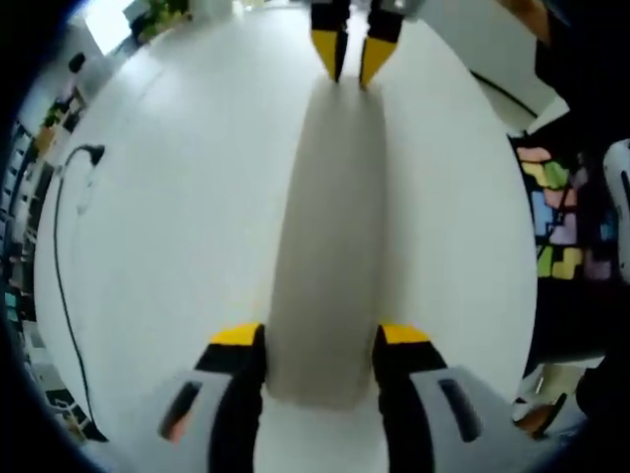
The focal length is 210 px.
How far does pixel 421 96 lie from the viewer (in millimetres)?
167

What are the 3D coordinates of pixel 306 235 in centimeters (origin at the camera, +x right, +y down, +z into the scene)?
(-0.4, -0.1, 10.6)

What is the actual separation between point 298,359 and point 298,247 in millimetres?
56

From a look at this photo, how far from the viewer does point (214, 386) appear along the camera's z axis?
50mm

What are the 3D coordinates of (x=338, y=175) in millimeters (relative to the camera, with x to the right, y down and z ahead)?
(13, -34, 113)

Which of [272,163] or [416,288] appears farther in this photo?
[272,163]

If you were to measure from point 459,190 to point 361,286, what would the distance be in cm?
12.3

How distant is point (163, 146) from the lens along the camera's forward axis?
16.2cm

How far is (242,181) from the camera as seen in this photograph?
0.146 meters

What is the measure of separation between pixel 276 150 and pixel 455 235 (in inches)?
6.00

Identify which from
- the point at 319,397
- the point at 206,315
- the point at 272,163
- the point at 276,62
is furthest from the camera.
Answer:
the point at 276,62

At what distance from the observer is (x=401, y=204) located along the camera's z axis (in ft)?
0.452

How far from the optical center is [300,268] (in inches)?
3.97

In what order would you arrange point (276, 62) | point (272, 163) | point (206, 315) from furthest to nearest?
point (276, 62) → point (272, 163) → point (206, 315)

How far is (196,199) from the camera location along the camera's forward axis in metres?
0.144

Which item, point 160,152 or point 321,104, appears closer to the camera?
point 321,104

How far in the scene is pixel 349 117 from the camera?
0.410ft

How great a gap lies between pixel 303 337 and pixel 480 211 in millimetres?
167

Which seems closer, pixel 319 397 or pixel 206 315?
pixel 319 397

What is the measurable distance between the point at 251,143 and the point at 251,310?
12.8cm

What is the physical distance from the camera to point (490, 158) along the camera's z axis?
0.148 meters

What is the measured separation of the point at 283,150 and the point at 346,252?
9.8cm

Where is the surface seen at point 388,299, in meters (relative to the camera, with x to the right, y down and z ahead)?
(0.046, 0.040, 0.123)
